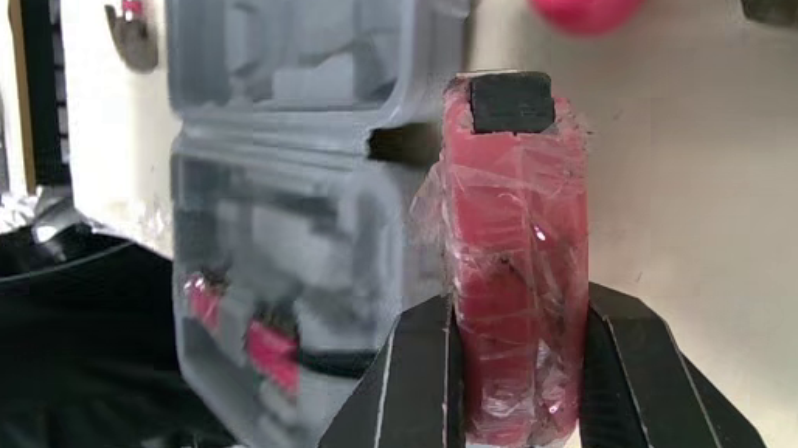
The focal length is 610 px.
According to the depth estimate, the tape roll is 0.08 metres from the camera.
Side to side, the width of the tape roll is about 0.02 metres.
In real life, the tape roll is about 0.05 metres long.
